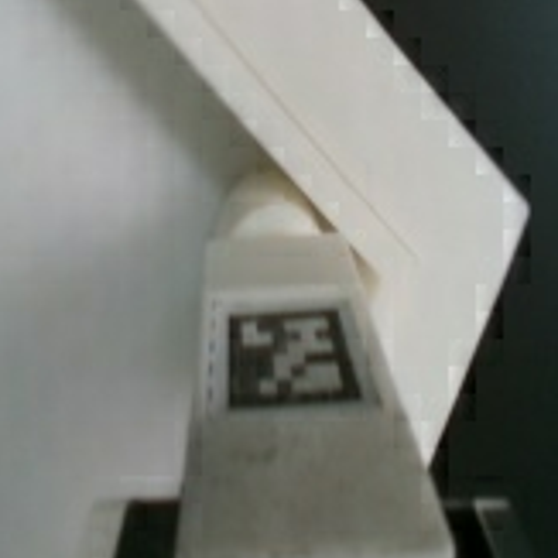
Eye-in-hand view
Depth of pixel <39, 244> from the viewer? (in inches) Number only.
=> 5.8
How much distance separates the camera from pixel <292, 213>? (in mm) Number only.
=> 130
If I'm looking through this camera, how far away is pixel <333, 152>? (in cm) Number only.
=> 12.4
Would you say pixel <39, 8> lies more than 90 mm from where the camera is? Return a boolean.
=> true
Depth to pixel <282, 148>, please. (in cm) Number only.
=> 12.3
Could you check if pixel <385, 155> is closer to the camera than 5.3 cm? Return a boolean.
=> false
